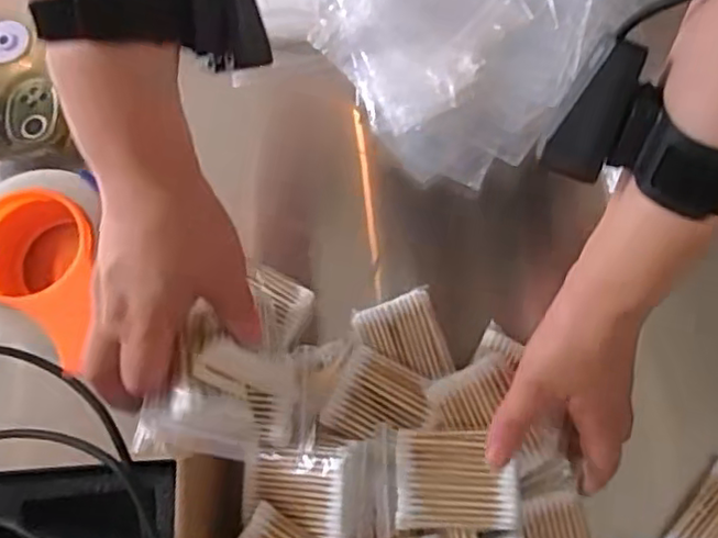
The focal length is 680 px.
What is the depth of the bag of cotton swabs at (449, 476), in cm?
40.4
